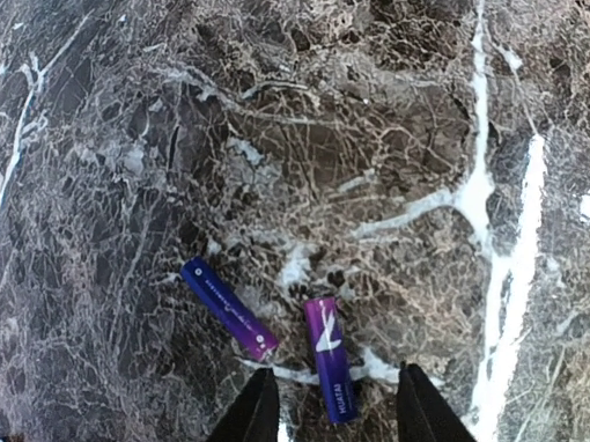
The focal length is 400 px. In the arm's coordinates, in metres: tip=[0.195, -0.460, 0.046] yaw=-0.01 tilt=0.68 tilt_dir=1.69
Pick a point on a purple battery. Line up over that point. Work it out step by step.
Purple battery: pixel (322, 316)
Where the gripper would land: (346, 361)
Error right in the picture ≈ -0.007 m
Error up in the picture ≈ 0.015 m
Picture right, in the arm's axes = (cos(yaw), sin(yaw)) = (cos(-0.01), sin(-0.01)) = (1.000, -0.010)
Picture up, in the arm's axes = (-sin(yaw), cos(yaw)) = (0.010, 1.000)
Move = error right * picture right + error up * picture up = -0.007 * (1.000, -0.010) + 0.015 * (0.010, 1.000) = (-0.007, 0.015) m
Target = tip + move = (0.195, -0.460) + (-0.007, 0.015) = (0.188, -0.445) m
Distance to move = sqrt((-0.007)^2 + 0.015^2) = 0.017 m
Lined up already (within 0.02 m)? 0.017 < 0.02, so yes
